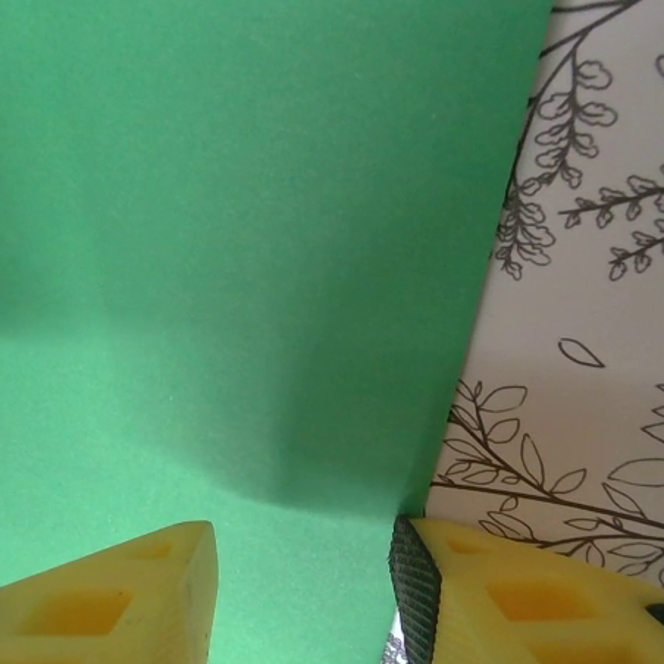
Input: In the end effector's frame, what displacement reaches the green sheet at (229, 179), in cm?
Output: left: 1.2 cm, up: 5.6 cm, forward: 1.3 cm
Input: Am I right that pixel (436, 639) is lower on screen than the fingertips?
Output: yes
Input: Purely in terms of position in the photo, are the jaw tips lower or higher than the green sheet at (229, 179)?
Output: lower
